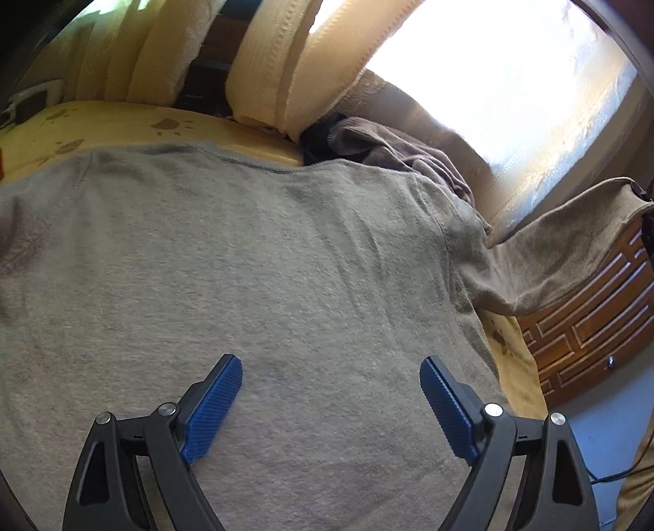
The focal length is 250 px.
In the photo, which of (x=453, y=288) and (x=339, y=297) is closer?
(x=339, y=297)

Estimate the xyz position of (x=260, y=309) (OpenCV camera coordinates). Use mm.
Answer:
(-40, 12, 140)

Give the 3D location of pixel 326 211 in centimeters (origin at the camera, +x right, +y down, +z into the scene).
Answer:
(-0.4, -6.8, 21.6)

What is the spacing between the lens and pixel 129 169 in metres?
0.142

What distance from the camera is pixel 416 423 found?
0.150 meters

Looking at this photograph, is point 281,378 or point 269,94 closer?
point 281,378

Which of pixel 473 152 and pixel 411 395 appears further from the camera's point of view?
pixel 473 152

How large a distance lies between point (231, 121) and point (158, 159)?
6.95 inches

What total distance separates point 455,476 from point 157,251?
0.258m

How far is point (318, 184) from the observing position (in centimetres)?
23.4

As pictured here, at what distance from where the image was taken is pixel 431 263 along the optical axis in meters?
0.230

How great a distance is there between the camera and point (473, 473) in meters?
0.044

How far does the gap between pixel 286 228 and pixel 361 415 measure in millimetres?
144

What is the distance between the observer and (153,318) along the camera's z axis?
0.355 ft

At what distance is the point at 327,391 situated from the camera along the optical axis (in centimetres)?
13.6

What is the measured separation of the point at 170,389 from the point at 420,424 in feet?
0.518

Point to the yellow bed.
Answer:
(123, 123)

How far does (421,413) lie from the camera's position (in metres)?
0.158
